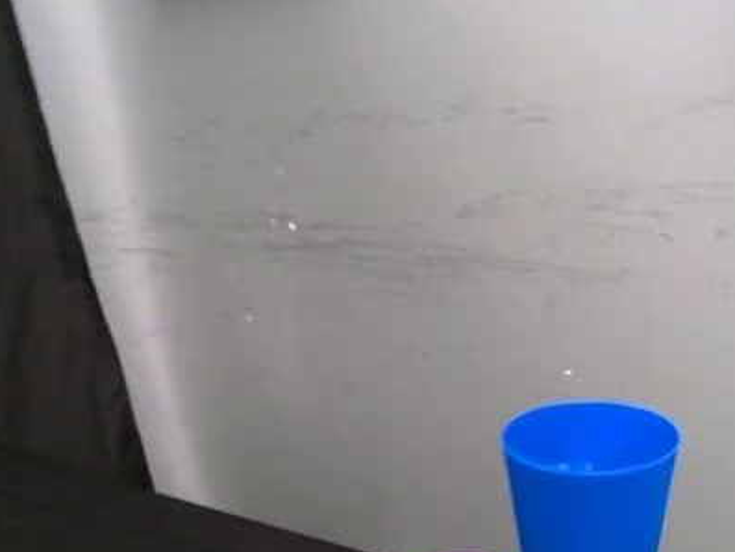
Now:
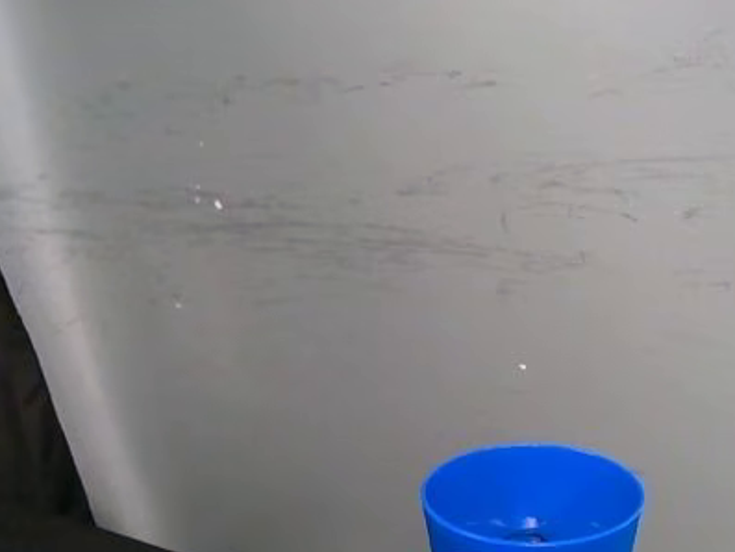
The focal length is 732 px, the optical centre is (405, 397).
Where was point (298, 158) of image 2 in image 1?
[368, 184]
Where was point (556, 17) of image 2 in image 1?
[603, 62]
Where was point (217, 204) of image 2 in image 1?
[291, 226]
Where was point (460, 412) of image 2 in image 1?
[508, 415]
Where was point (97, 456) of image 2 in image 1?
[165, 458]
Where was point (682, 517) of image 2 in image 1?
[715, 513]
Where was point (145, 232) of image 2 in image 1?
[223, 250]
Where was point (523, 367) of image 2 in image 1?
[568, 373]
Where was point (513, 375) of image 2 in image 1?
[559, 379]
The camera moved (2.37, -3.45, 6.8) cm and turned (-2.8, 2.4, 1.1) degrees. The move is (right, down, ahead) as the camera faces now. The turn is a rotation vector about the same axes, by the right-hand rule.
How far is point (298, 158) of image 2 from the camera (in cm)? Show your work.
Match in image 1: (368, 184)
Lens distortion: small
Without the rotation = (368, 184) rotated by (2.8, -2.4, -1.1) degrees = (332, 145)
Disparity in x = 332 - 298 = 34 px
Pixels from centre = 332 - 405 = -73 px
Depth = (focal length * move right - pixels from centre * move ahead) / disparity = (732 * 2.37 - (-73) * 6.8) / 34 = (1734.84 - (-496.4)) / 34 = 2231.24 / 34 = 65.6 cm
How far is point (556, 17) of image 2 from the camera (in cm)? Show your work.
Match in image 1: (603, 62)
Lens distortion: small
Without the rotation = (603, 62) rotated by (2.8, -2.4, -1.1) degrees = (568, 18)
Disparity in x = 568 - 556 = 12 px
Pixels from centre = 568 - 405 = 163 px
Depth = (focal length * move right - pixels from centre * move ahead) / disparity = (732 * 2.37 - 163 * 6.8) / 12 = (1734.84 - 1108.4) / 12 = 626.44 / 12 = 52.2 cm
